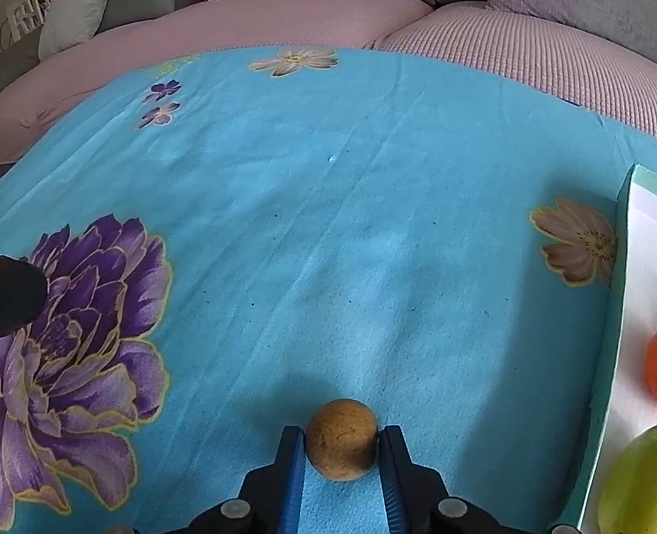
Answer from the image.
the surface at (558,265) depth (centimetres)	16.3
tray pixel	(603,384)
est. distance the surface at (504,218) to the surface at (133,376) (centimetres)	19.6
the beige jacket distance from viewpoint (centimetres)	no beige jacket in this image
